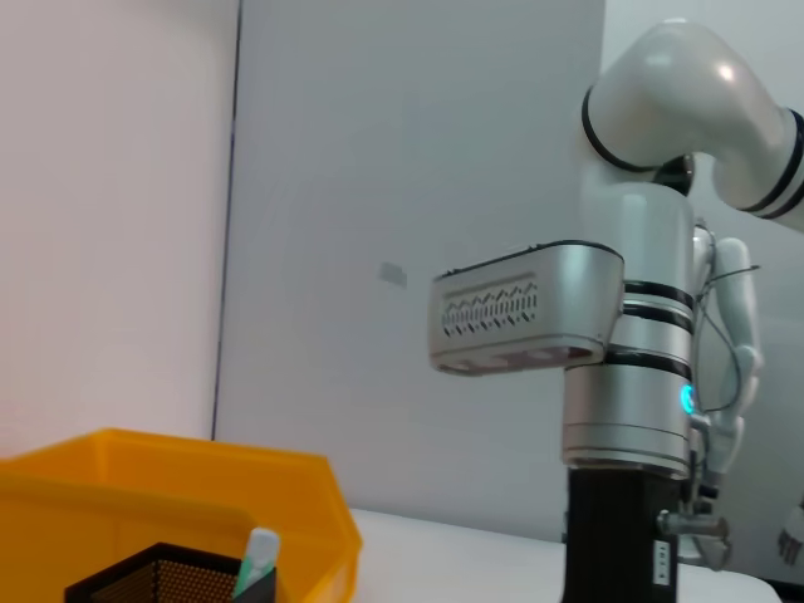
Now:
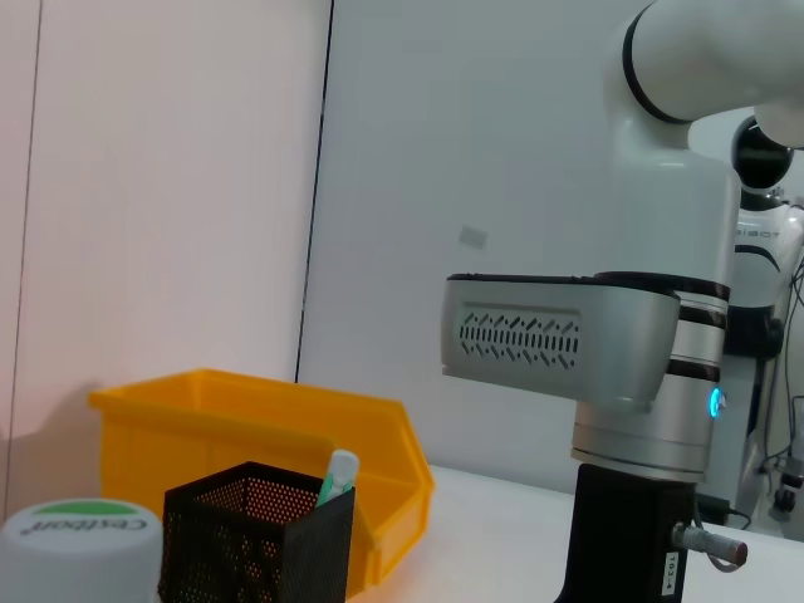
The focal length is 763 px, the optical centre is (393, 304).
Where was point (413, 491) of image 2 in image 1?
[340, 555]
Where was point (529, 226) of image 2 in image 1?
[450, 262]
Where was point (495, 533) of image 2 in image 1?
[427, 584]
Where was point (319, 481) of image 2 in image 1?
[237, 563]
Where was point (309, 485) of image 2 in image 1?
[227, 567]
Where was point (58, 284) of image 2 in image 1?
out of view
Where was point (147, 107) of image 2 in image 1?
[41, 151]
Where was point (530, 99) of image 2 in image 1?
[446, 136]
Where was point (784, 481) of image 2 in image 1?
[701, 493]
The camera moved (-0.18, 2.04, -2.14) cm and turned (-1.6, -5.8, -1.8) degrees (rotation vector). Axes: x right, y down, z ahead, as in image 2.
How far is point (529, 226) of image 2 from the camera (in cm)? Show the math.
Match in image 1: (450, 262)
Lens distortion: small
Without the rotation = (450, 262) rotated by (1.6, 5.8, 1.8) degrees = (530, 243)
Disparity in y = 243 - 226 = 17 px
Pixels from centre = 243 - 304 = -61 px
Depth = (focal length · move down - pixels from centre · move ahead) / disparity = (763 · 2.04 - (-61) · (-2.14)) / 17 = (1556.52 - 130.54) / 17 = 1425.98 / 17 = 83.9 cm
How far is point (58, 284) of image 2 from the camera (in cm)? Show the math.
Match in image 1: out of view, so can't triangulate
Depth by eye ≈ 58.2 cm
